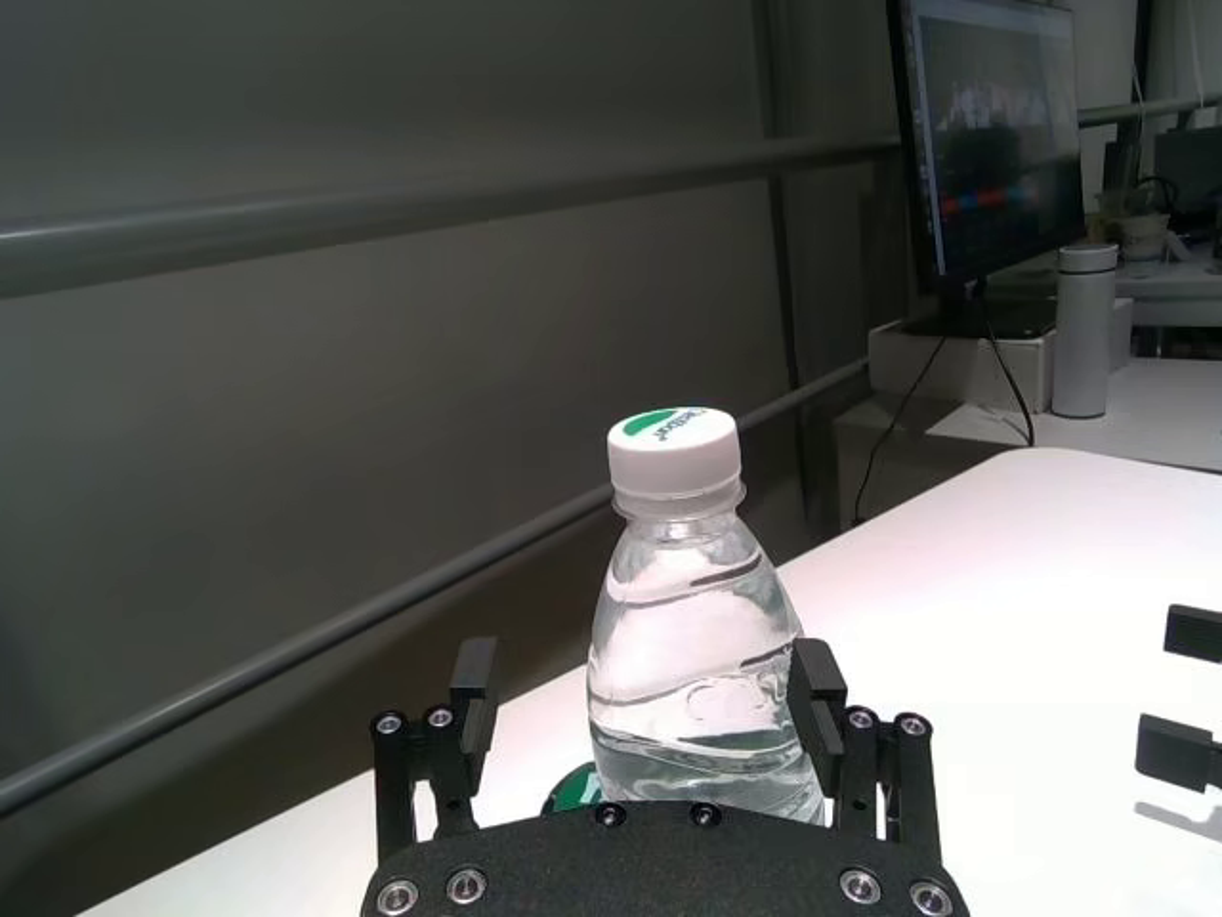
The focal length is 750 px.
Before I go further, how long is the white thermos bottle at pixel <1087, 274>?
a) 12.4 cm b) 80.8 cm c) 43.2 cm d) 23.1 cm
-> d
